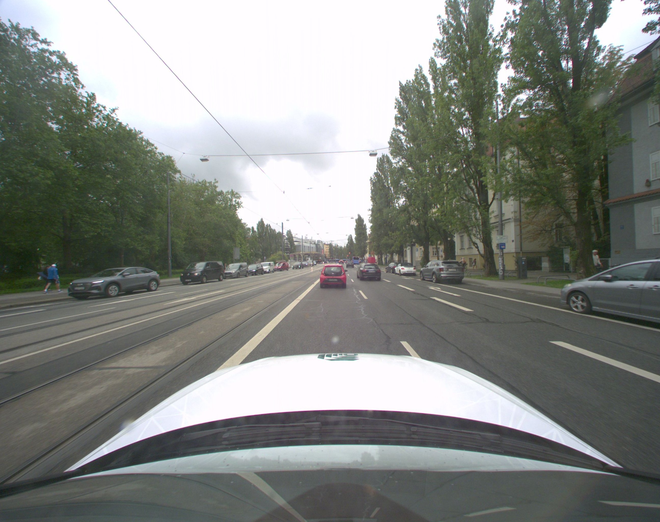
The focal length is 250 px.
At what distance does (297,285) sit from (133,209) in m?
19.2

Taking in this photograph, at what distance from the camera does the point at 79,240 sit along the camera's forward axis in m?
26.8

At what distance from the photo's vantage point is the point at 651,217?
15.6 metres

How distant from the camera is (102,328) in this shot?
6077 millimetres

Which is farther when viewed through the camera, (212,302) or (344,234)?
(344,234)

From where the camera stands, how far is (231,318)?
270 inches

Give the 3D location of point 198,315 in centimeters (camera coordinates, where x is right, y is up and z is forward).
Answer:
(-400, -163, 726)

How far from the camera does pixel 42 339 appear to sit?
524 centimetres

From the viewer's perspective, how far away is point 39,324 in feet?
22.0

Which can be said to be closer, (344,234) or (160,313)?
(160,313)

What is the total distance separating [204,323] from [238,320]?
0.82 metres

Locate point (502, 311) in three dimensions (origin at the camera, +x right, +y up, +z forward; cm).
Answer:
(520, -157, 766)

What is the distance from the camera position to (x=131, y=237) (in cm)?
2395

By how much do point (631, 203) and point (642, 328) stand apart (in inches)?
709

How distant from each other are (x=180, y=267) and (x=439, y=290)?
1695 inches

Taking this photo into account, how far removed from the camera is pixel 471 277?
20.9 m

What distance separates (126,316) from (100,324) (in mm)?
1114

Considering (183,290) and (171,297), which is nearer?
(171,297)

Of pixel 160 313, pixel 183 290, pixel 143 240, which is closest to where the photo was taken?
pixel 160 313

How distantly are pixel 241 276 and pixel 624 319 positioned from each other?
29696 mm

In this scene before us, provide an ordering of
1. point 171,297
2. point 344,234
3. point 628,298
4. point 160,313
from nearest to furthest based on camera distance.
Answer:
1. point 628,298
2. point 160,313
3. point 171,297
4. point 344,234

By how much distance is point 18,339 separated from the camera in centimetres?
526

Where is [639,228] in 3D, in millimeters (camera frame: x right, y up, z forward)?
(20067, 2017, 16251)
